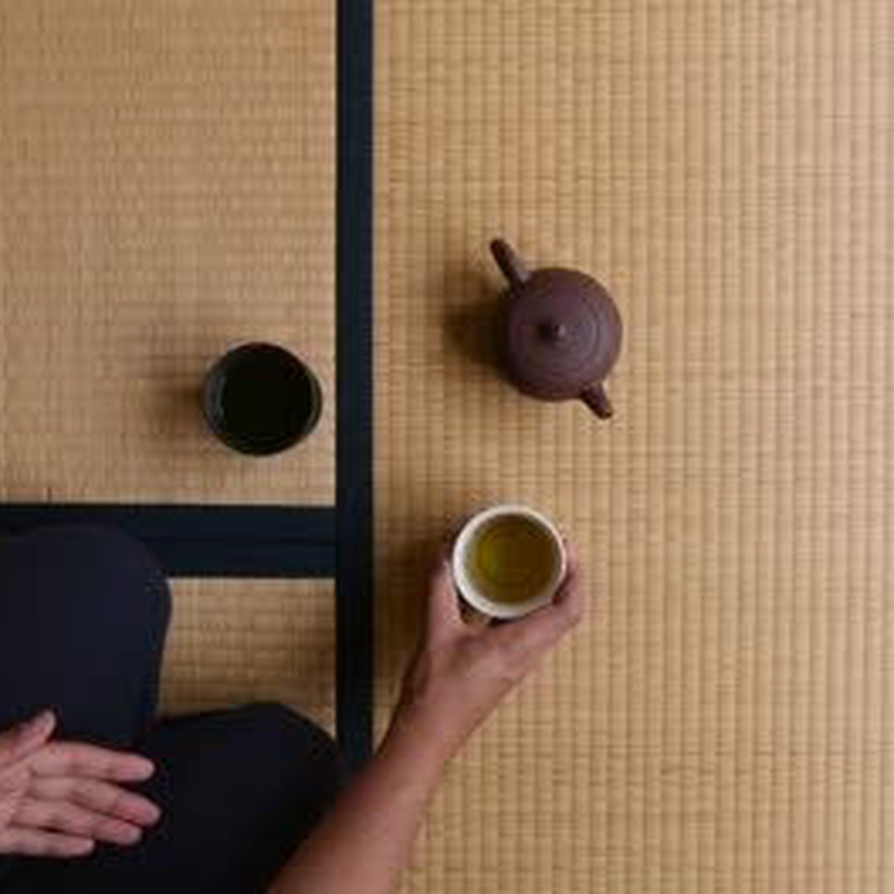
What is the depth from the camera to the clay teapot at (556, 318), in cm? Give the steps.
Edges: (493, 239), (610, 417)
Physical size parallel to the image plane: about 17.3 cm
Apparent size = sqrt((610 - 493)^2 + (417 - 239)^2) = 213 px
Focal length: about 1290 px
Depth = focal length * physical size / apparent size = 1290 * 17.3 / 213 = 104.8 cm
